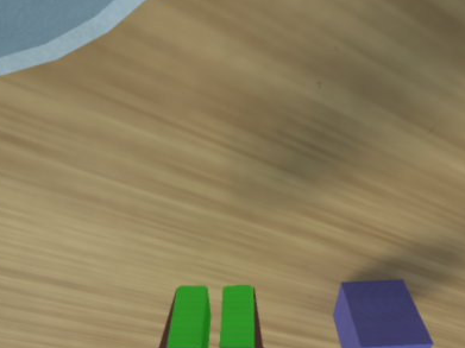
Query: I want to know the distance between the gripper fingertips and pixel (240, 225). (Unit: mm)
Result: around 30 mm
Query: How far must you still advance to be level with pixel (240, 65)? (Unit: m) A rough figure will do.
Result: around 0.03 m
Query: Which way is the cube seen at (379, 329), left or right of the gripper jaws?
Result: right
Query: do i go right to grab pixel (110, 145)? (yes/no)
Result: no
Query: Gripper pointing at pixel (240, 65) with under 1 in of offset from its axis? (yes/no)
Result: no
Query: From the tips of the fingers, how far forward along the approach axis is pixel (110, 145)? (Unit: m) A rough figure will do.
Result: around 0.03 m
